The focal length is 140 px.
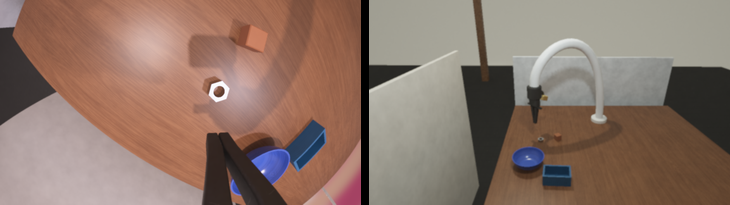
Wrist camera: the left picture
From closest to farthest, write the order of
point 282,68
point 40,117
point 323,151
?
point 282,68
point 323,151
point 40,117

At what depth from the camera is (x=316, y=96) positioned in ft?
0.675

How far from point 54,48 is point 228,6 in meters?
0.279

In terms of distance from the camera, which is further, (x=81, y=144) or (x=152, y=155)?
(x=81, y=144)

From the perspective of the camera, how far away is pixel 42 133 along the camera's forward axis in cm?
34.6

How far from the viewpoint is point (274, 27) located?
16.2 centimetres

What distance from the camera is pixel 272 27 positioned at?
162 millimetres

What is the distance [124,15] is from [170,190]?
0.741 meters

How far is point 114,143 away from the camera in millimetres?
623

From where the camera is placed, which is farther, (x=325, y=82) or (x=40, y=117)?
(x=40, y=117)

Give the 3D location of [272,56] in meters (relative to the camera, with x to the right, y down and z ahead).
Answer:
(0.141, -0.071, 0.179)

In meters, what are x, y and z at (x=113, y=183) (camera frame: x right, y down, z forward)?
(-0.263, 0.318, 0.451)

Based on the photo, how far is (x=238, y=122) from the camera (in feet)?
0.717

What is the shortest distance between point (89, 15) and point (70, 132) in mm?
521

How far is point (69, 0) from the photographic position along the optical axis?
0.134 meters

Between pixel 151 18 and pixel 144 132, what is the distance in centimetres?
16.9

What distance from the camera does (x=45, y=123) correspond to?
1.241 ft

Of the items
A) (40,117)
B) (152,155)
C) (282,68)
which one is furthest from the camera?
(40,117)

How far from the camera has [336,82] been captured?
19.5 centimetres

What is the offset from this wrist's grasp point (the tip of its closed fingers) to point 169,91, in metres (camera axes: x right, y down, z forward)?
(-0.046, -0.044, 0.086)

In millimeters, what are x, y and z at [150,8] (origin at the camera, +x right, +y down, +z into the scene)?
(-38, -121, 154)

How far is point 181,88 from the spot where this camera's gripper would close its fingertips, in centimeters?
10.2

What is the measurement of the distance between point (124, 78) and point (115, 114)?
0.061 meters

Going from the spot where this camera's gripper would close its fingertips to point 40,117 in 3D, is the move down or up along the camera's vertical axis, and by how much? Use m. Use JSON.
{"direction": "down", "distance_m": 0.030}

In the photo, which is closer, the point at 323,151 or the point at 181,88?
the point at 181,88

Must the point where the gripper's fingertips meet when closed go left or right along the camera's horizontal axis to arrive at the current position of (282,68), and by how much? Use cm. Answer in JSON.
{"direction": "right", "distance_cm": 13.7}

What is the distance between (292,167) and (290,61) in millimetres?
305
